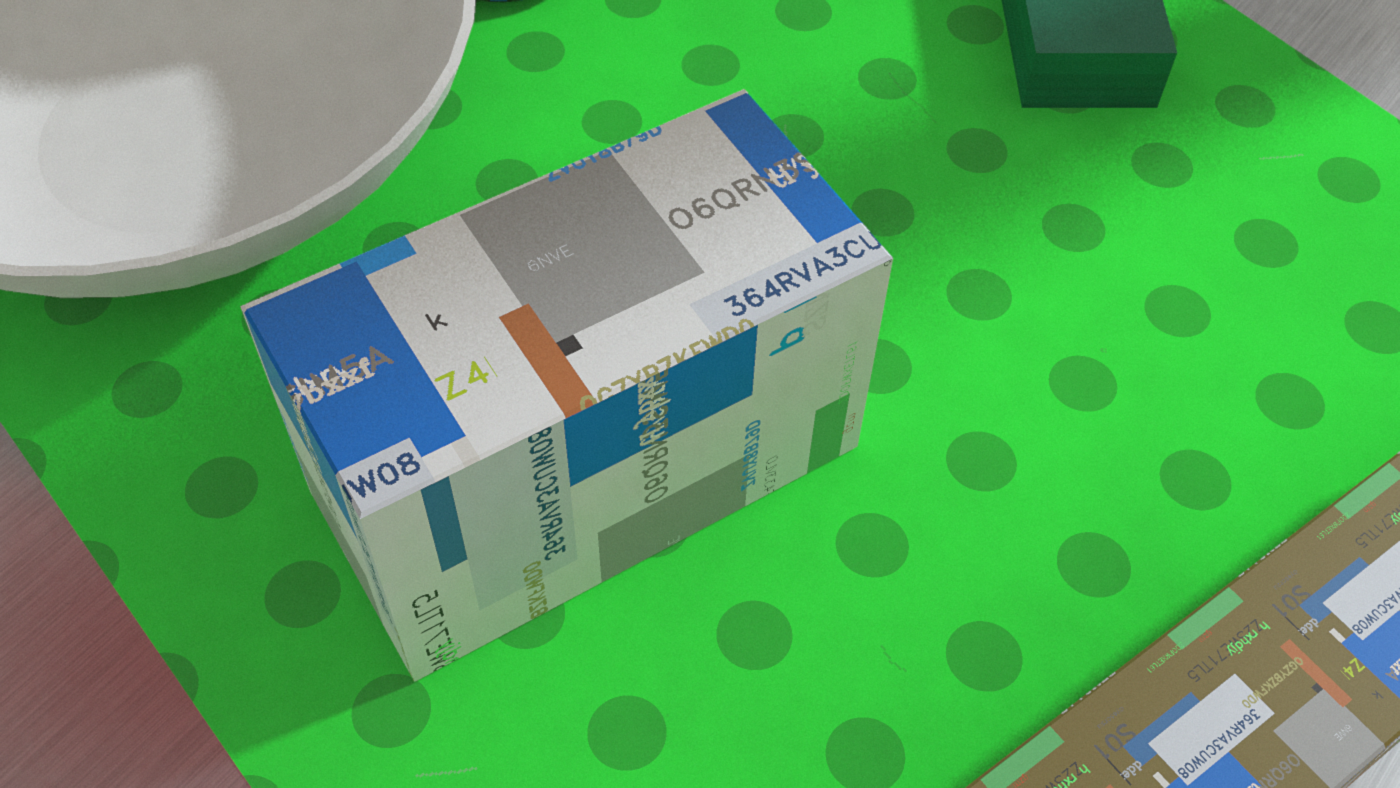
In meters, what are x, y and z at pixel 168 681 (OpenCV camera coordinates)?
(-0.124, 0.067, 0.359)

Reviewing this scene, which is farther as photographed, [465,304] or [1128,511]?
[1128,511]

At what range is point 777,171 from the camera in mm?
347

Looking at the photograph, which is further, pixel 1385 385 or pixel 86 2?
pixel 86 2

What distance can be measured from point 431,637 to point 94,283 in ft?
0.387

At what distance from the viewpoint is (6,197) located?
1.423 ft

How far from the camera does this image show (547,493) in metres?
0.327

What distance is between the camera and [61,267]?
360mm

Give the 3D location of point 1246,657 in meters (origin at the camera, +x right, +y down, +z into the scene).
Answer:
(0.116, 0.056, 0.325)

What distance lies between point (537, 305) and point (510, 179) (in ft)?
0.438

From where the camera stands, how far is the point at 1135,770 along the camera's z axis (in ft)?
1.020

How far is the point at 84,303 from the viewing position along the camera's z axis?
0.420 m

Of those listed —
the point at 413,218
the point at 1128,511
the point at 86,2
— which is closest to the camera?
the point at 1128,511

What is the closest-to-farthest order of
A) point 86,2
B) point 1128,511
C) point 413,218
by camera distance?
1. point 1128,511
2. point 413,218
3. point 86,2

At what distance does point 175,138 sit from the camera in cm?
45.0

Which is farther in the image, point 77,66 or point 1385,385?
point 77,66

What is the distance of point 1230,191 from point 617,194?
20.6 centimetres

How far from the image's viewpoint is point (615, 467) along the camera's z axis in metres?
0.335

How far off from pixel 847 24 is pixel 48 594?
288mm

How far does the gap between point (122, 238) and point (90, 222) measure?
0.039ft

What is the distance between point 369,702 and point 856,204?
19.7 cm

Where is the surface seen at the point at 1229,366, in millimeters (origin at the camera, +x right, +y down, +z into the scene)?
(143, -7, 415)

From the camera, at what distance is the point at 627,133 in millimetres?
460
